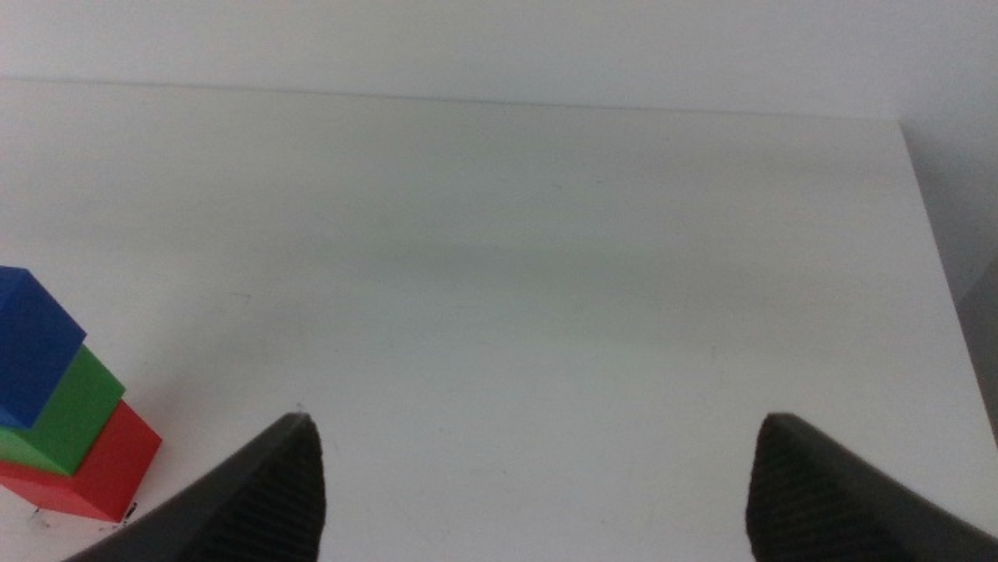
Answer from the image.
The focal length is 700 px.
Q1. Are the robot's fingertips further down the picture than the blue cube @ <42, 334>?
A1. yep

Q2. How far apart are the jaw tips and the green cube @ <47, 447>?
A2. 0.295 m

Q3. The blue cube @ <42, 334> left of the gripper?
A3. yep

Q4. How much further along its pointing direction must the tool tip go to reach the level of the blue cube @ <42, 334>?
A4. 0.182 m

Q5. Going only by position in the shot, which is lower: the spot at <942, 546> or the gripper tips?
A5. the spot at <942, 546>

